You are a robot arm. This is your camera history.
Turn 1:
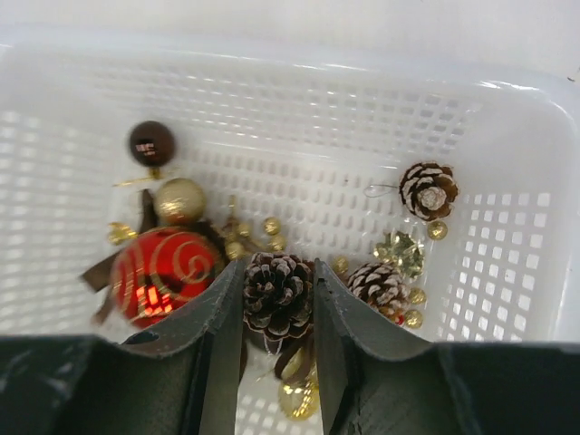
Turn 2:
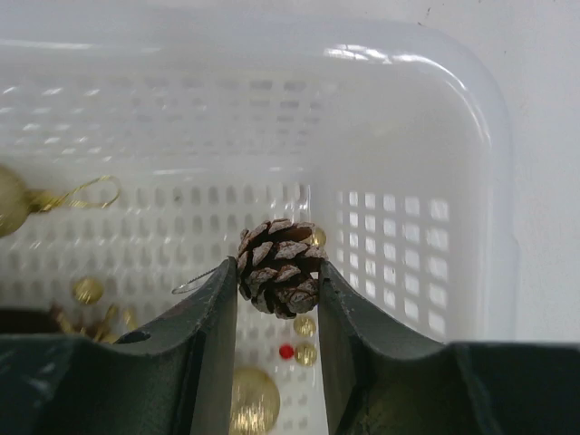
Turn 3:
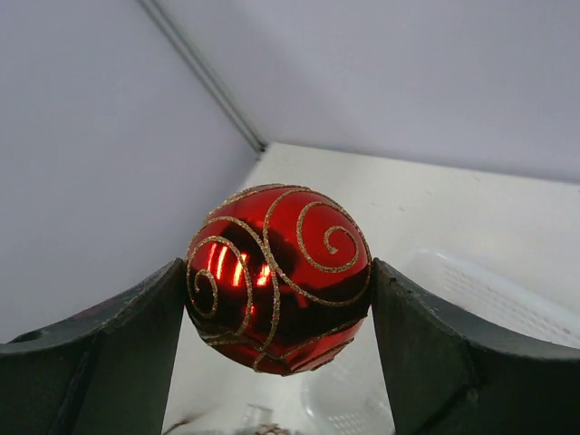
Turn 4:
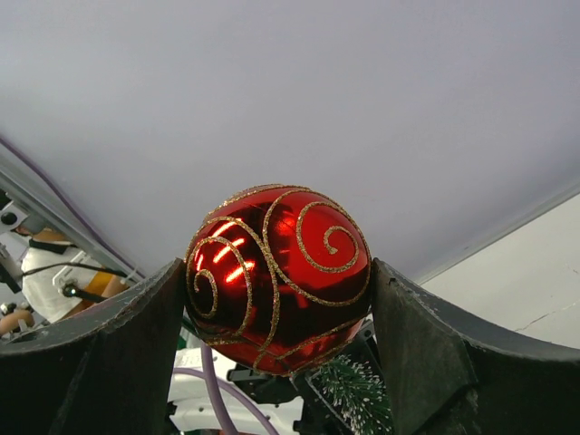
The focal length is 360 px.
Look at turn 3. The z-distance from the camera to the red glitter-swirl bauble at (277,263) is 115 millimetres.
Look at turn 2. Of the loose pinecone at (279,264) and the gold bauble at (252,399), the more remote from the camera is the gold bauble.
